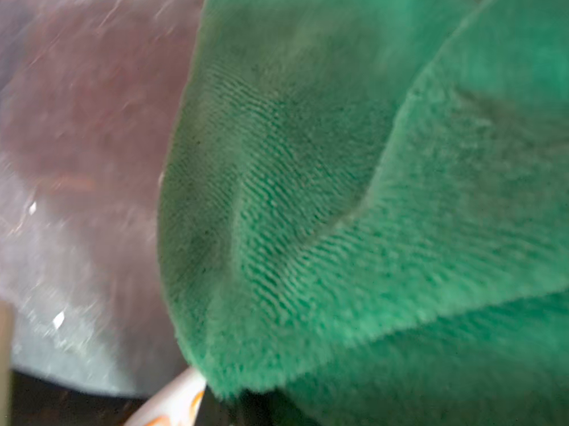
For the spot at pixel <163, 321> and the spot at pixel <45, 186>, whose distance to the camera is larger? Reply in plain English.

The spot at pixel <45, 186>.

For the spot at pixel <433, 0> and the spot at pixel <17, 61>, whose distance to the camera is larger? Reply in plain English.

The spot at pixel <17, 61>.

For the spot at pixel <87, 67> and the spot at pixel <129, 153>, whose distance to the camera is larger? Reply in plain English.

The spot at pixel <87, 67>.

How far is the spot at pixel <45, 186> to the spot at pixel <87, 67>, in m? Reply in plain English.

About 0.080 m apart.

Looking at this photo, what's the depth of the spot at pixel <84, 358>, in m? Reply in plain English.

Roughly 0.194 m.

